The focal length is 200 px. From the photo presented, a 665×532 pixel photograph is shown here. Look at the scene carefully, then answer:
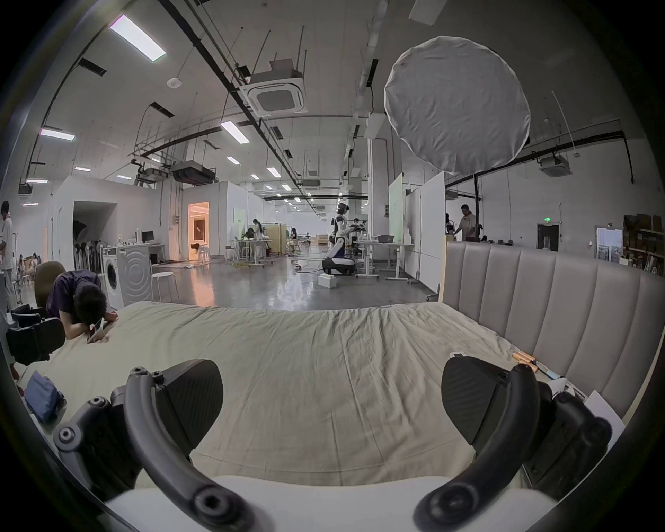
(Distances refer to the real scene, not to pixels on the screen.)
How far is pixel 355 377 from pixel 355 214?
22.542 ft

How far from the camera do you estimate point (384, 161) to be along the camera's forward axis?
18.036ft

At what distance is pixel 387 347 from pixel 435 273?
7.994 feet

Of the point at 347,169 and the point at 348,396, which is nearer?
the point at 348,396

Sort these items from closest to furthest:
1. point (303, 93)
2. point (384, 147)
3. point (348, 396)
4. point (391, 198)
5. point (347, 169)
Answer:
point (348, 396), point (303, 93), point (391, 198), point (384, 147), point (347, 169)

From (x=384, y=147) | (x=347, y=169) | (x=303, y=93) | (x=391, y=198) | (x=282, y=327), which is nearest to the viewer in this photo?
(x=282, y=327)

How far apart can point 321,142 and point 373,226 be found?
3774 mm

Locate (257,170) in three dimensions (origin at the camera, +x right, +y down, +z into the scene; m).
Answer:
(-3.011, -3.824, 6.870)

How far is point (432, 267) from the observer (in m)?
2.773

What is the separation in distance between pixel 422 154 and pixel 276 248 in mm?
6451

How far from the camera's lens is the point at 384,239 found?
12.506ft

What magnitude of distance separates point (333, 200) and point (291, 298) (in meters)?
5.185

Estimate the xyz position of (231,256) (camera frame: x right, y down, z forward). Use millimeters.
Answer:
(-3531, -356, 6280)

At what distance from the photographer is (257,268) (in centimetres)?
509.7

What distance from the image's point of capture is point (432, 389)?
38.9 centimetres

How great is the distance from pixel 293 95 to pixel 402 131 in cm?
270.5

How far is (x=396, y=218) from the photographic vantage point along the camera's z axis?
13.164ft

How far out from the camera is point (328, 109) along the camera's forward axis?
477.7 centimetres

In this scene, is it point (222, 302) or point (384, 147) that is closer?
point (222, 302)

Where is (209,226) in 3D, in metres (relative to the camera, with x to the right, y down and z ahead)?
(-4.569, -1.484, 6.295)

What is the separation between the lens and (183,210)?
6.023 m

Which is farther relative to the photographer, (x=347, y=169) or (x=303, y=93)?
(x=347, y=169)

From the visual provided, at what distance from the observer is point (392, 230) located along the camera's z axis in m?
4.198
